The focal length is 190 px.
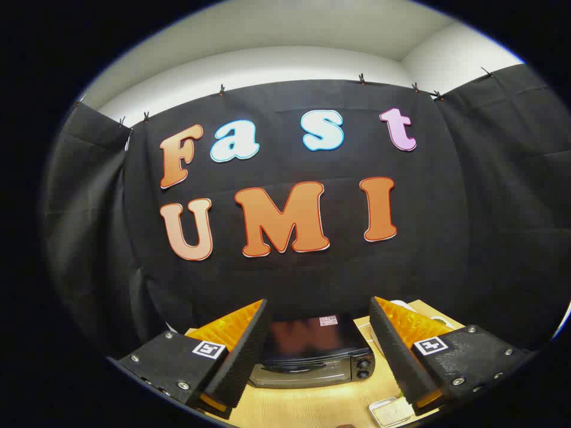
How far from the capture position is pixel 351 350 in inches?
11.55

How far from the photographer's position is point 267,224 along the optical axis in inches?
29.25

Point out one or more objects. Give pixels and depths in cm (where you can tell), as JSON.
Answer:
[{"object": "black cloth wall", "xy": [495, 207]}, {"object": "light wooden table", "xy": [311, 408]}, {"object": "toaster oven", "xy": [314, 353], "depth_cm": 30.6}, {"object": "small white tray", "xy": [389, 412]}]

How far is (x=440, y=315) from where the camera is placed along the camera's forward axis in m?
0.481

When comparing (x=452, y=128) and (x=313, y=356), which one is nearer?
(x=313, y=356)

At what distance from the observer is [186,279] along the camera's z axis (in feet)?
2.581

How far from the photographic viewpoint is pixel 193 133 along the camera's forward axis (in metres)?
0.811

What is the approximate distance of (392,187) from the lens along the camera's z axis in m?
0.743

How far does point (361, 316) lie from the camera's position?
0.708 metres

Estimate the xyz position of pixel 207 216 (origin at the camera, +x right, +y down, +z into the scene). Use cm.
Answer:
(-32.7, 0.7, 76.7)

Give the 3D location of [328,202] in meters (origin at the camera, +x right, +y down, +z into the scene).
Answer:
(0.164, -0.053, 0.743)

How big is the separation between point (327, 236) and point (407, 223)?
372 mm

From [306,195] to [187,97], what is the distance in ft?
3.272

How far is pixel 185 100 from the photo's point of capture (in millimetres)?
838

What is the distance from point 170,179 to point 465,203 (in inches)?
59.13

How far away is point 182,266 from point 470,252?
148.6 cm

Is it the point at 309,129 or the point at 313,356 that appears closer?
the point at 313,356
